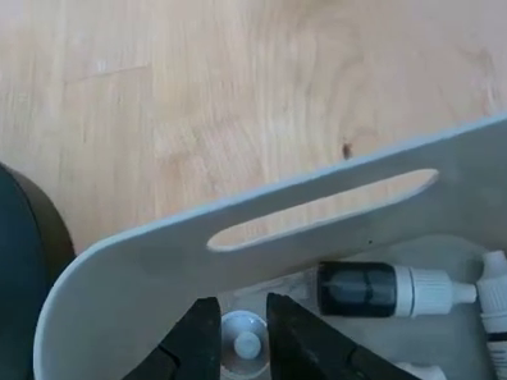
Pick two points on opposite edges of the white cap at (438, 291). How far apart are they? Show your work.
True size ≈ 2.6 cm
Edges: (397, 291), (475, 291)
Size in the image = 475 - 397 = 78 px
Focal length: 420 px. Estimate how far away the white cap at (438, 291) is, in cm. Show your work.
Depth = focal length * true size / size in the image = 420 * 2.6 / 78 = 14.0 cm
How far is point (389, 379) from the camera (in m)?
0.063
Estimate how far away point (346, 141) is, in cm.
16.6
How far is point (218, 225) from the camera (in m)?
0.093
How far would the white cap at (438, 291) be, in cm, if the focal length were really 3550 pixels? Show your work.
Depth = focal length * true size / size in the image = 3550 * 2.6 / 78 = 118.3 cm
